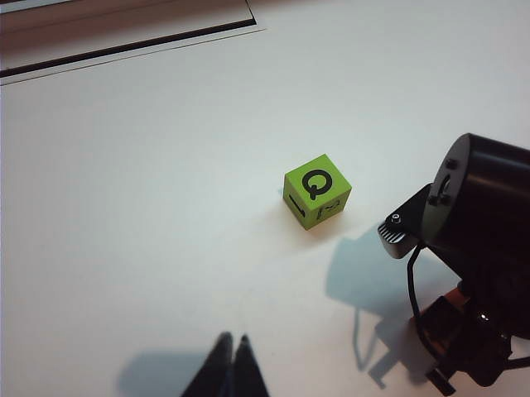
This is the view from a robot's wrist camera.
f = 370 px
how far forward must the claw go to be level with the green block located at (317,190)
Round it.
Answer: ~0.28 m
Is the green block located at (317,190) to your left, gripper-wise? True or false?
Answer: False
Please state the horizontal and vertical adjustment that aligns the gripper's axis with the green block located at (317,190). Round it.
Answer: Right 0.05 m, down 0.10 m
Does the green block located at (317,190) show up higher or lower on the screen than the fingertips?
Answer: Higher
